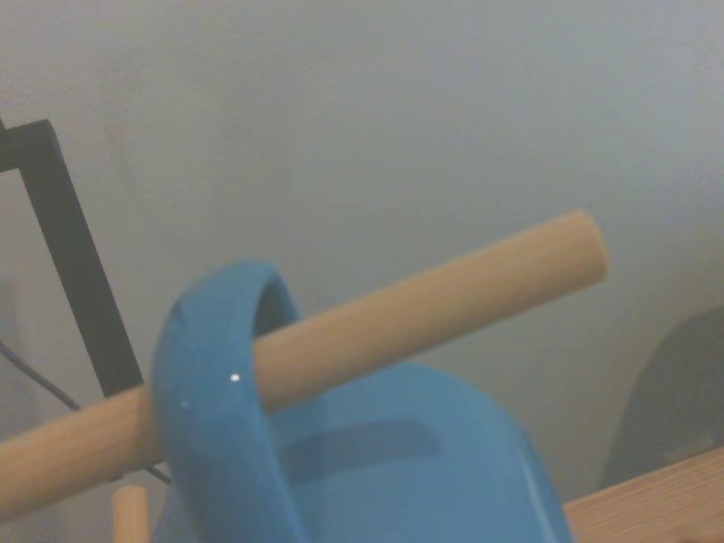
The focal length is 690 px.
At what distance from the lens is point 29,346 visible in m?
0.62

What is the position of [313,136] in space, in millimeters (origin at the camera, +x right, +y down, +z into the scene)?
(-40, -120, 599)

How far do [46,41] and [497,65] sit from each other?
36.6 cm

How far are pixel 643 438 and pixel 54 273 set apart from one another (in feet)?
2.40

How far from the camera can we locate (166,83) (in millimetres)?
548

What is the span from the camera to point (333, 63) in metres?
0.58

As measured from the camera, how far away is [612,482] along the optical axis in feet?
3.05

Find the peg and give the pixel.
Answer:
(396,324)

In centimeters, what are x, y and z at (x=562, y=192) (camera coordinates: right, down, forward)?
(20.3, -8.3, 70.0)

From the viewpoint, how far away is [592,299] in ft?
2.54

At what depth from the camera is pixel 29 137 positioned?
17.78 inches

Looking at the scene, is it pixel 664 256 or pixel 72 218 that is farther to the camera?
pixel 664 256

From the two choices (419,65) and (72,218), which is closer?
(72,218)

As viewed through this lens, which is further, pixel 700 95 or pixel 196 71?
pixel 700 95

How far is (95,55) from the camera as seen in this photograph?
1.727ft

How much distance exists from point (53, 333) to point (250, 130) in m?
0.25

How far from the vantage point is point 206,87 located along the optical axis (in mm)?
558

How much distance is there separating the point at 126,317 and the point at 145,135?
0.553 ft
